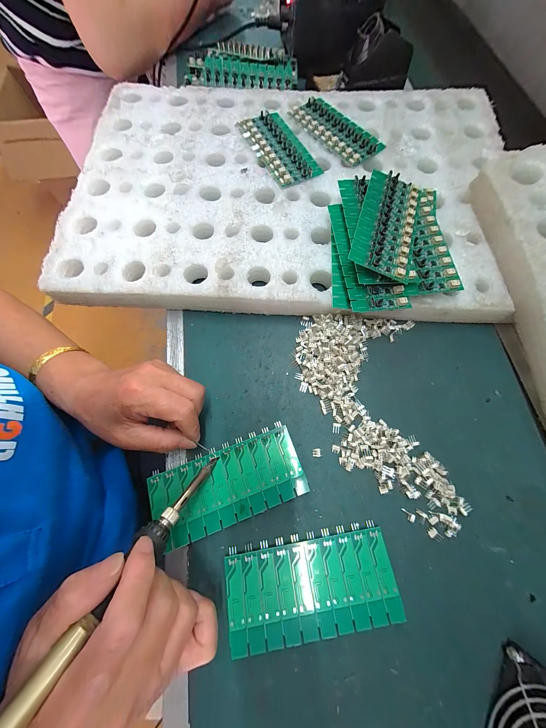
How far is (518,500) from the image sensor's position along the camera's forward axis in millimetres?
227

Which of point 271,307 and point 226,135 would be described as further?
point 226,135

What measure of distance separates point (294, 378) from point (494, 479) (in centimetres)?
21.6

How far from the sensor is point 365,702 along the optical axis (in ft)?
0.603

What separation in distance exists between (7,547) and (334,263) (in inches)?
14.22

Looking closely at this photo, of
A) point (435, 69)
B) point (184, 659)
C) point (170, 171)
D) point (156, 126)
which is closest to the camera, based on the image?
point (184, 659)

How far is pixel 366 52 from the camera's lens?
0.371 metres

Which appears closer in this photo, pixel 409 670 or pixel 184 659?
pixel 184 659

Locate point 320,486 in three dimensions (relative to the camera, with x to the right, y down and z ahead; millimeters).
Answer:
(45, 118, 232)

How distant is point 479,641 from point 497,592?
4.0 cm

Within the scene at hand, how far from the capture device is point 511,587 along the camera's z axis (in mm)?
207

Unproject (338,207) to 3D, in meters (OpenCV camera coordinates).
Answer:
(0.075, -0.181, 0.278)

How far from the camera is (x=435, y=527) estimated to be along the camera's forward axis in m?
0.218

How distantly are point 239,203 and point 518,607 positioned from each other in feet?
1.583

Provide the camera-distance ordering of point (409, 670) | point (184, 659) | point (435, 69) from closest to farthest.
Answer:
1. point (184, 659)
2. point (409, 670)
3. point (435, 69)

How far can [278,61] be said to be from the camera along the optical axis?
400 millimetres

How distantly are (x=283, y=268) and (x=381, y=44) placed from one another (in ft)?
1.367

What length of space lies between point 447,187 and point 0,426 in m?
0.515

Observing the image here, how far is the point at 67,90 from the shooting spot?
531 mm

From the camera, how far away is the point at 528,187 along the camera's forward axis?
251mm

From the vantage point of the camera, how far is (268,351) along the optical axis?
27.4cm

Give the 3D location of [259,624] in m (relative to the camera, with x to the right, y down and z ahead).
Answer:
(-0.011, 0.206, 0.190)

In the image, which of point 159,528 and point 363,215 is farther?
point 363,215
